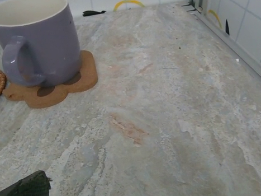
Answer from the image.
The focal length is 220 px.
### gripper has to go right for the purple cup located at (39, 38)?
no

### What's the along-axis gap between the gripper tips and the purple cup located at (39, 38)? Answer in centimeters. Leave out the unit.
16.0

